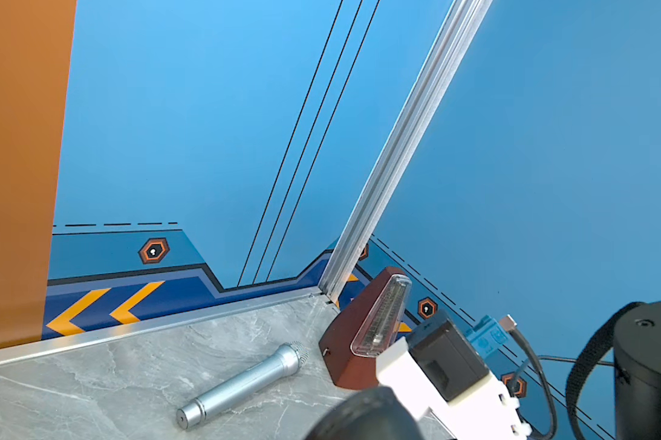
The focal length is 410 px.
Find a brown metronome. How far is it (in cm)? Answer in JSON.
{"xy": [358, 334], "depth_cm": 67.8}
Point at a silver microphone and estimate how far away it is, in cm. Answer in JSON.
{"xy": [221, 397], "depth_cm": 54.2}
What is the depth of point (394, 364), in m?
0.198
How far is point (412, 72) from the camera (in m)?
0.748
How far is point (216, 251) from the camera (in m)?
0.684
